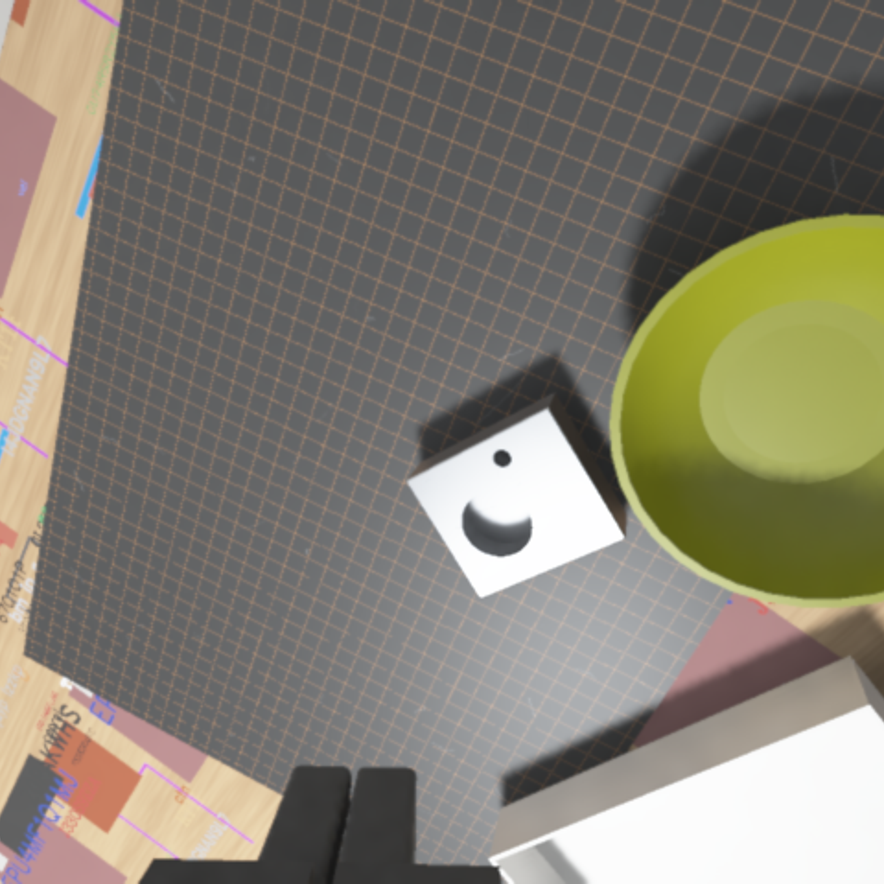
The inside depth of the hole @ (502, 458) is 1 centimeter.
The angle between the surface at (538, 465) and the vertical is 90 deg.
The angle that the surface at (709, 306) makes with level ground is 50 deg.
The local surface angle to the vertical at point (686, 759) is 0 deg.
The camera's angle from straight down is 25 deg.
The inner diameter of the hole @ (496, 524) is 3 centimeters.
